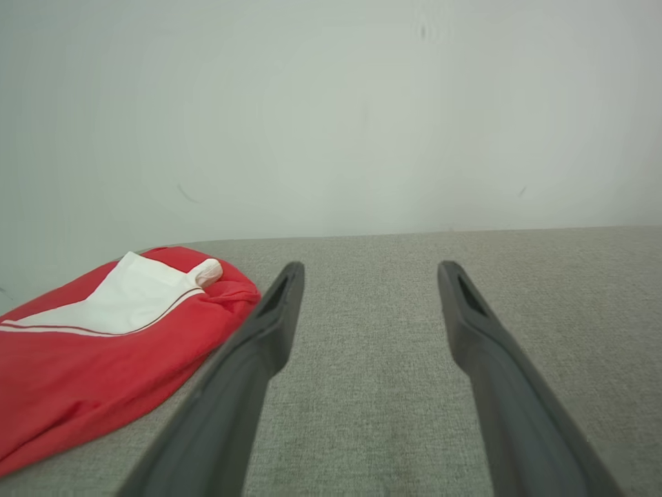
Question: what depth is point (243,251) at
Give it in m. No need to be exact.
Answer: 0.39

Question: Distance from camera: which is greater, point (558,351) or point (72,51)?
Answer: point (72,51)

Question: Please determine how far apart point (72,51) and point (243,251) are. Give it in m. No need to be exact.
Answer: 0.39

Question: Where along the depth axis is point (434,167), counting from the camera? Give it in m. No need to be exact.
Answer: 0.52

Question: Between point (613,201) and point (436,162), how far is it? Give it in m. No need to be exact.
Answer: 0.32

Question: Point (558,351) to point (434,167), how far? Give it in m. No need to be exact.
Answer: 0.37

